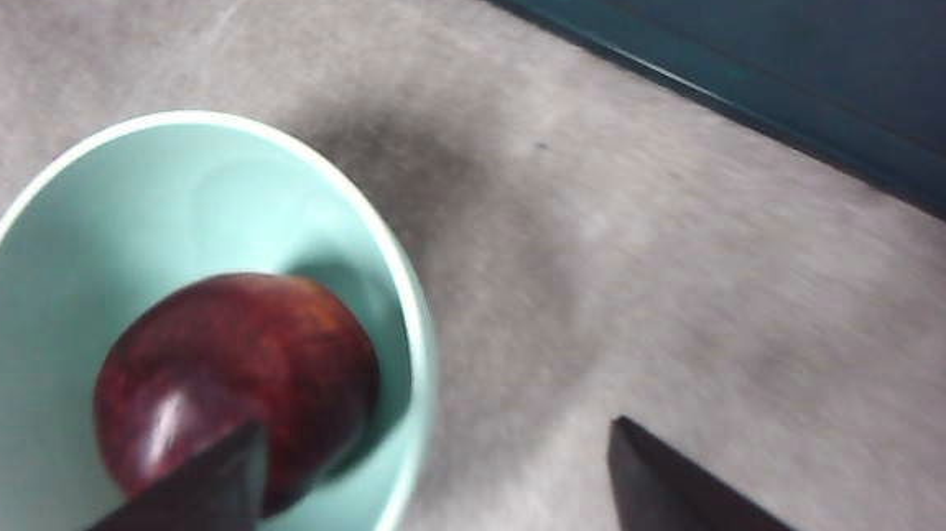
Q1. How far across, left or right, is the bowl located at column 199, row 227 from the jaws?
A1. 6.9 centimeters to the left to line up with the bowl located at column 199, row 227.

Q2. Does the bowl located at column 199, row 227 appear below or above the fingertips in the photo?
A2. The bowl located at column 199, row 227 appears above the fingertips in the photo.

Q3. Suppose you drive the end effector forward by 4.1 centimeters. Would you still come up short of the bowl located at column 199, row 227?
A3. Yes.

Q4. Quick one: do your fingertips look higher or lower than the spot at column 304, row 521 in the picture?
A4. In the picture, the fingertips appear higher than the spot at column 304, row 521.

